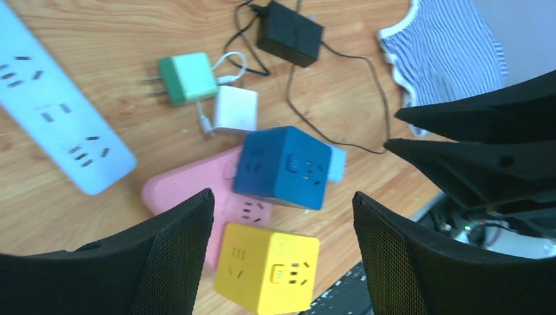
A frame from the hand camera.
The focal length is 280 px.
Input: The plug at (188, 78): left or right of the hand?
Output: Left
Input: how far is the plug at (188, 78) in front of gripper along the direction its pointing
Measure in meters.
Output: 0.138 meters
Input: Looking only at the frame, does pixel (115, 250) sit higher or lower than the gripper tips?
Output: Lower
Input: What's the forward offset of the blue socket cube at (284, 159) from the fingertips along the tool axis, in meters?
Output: 0.061 meters
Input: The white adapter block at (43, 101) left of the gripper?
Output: Yes
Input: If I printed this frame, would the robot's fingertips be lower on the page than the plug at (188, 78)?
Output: Yes
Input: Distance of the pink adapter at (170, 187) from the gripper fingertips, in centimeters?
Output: 11.7 centimeters
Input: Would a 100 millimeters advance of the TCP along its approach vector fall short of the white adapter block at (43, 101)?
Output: No
